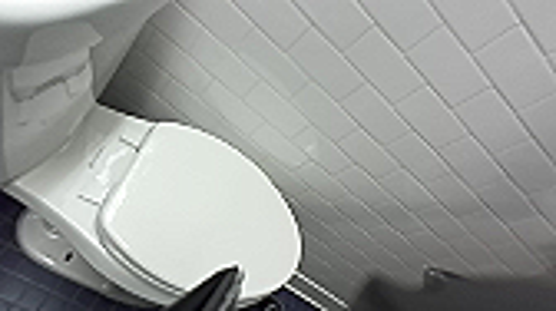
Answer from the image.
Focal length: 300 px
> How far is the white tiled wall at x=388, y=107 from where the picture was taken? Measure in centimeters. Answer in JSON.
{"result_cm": 59.9}
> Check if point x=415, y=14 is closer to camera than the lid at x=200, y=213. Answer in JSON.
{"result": true}
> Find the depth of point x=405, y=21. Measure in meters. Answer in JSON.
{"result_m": 0.491}
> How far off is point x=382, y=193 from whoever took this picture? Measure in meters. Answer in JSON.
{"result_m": 0.760}
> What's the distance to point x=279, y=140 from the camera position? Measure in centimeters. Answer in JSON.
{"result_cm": 72.4}
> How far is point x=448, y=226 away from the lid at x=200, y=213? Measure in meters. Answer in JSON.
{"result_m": 0.638}
